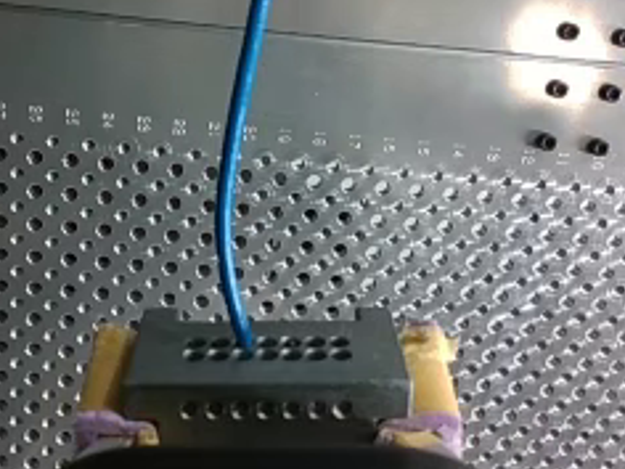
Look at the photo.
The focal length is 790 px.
**Let me know whether the surface at (470, 356) is farther from the camera than 100 centimetres. (yes/no)**
no

**How far does the surface at (562, 41) lie from the point of view of this shot? Use a full sentence.**
The depth at the surface at (562, 41) is 44.4 centimetres.

**Along the viewing direction, how far away is the surface at (515, 75)? Use a full sentence.**
From the viewpoint of this photo, the surface at (515, 75) is 44.9 centimetres away.

**What distance separates the surface at (605, 27) from the camera? Use a full sentence.**
The picture puts the surface at (605, 27) at a depth of 44.5 centimetres.

**Give me the range from the camera to the surface at (345, 292). Use a full sentence.**
The surface at (345, 292) appears at a camera distance of 48.1 centimetres.

**Let me check the distance from the surface at (515, 75) to the surface at (562, 41). Use a full sentence.**
The Euclidean distance from the surface at (515, 75) to the surface at (562, 41) measures 3.0 centimetres.

